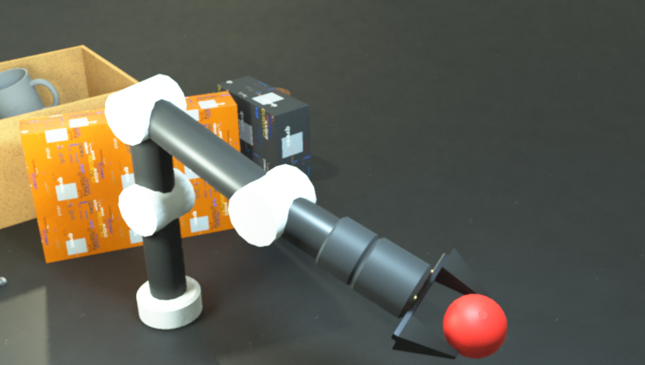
- Does the camera see pixel 490,348 from a shorter distance than pixel 133,242?
- yes
- closest to cam between pixel 7,207 and pixel 491,73?
- pixel 7,207
- How far is pixel 7,207 to pixel 133,242?
- around 0.7 ft
- Work out whether pixel 71,250 or pixel 505,350 is the more distant one.
- pixel 71,250
